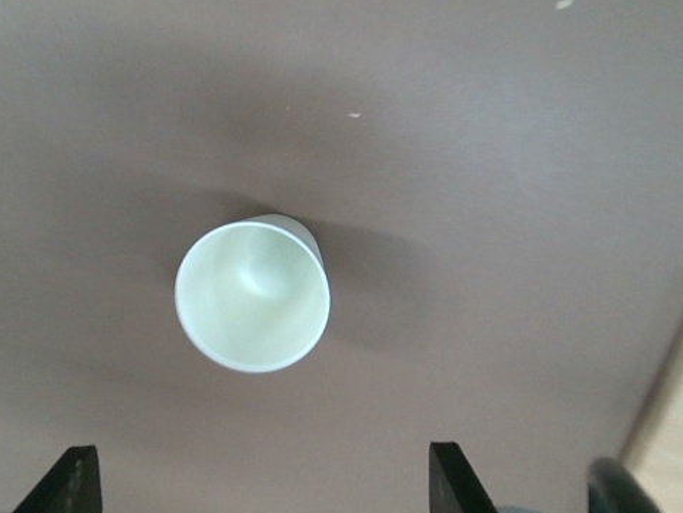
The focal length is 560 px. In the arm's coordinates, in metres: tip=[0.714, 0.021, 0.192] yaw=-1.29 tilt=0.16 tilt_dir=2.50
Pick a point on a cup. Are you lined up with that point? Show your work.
Cup: pixel (250, 281)
Spot straight below the gripper: (309, 309)
Offset right in the picture: about -0.043 m
Offset up in the picture: about -0.002 m
Picture right, in the arm's axes = (cos(yaw), sin(yaw)) = (cos(-1.29), sin(-1.29)) = (0.277, -0.961)
Picture up, in the arm's axes = (-sin(yaw), cos(yaw)) = (0.961, 0.277)
Move = offset right * picture right + offset up * picture up = -0.043 * (0.277, -0.961) + (-0.002) * (0.961, 0.277) = (-0.014, 0.041) m
New position = tip + move = (0.714, 0.021) + (-0.014, 0.041) = (0.700, 0.062) m
Distance to move = sqrt((-0.014)^2 + 0.041^2) = 0.043 m
Lined up (within 0.02 m)? 0.043 >= 0.02, so no
